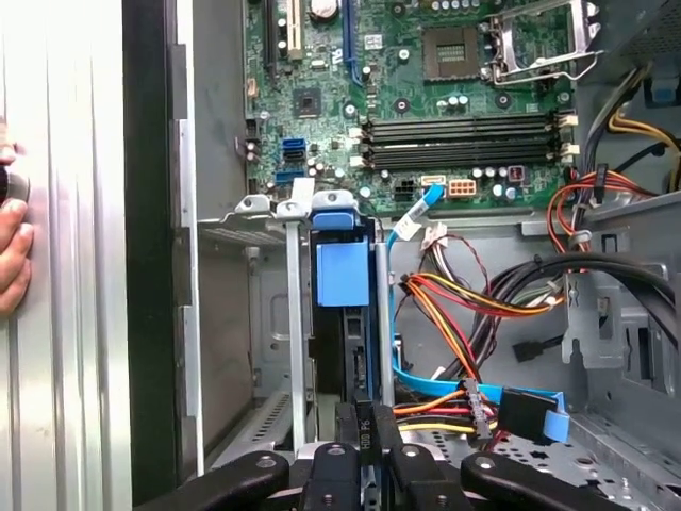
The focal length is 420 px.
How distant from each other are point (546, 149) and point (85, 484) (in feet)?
1.480

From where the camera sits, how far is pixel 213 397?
23.3 cm

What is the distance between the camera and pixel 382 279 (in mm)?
185

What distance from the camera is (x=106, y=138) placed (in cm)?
35.3

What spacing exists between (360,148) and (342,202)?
13.5cm

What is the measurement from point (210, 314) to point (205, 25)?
180mm

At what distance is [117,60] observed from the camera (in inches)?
13.94

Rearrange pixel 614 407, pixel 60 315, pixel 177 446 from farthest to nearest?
pixel 60 315 > pixel 614 407 > pixel 177 446

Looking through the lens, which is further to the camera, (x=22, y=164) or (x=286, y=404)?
(x=22, y=164)

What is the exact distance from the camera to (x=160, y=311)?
16.5cm

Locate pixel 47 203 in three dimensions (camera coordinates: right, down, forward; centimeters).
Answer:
(-25.0, -4.9, 35.5)

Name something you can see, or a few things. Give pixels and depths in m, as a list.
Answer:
- disk (343, 318): 0.180 m

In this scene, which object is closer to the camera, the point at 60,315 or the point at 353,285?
the point at 353,285

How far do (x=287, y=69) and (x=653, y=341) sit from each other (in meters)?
0.333

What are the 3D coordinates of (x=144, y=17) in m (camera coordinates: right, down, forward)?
(-0.079, -0.098, 0.168)

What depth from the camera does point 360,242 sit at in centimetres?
18.0

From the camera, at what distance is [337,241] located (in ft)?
0.586

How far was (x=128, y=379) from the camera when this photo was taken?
6.47 inches
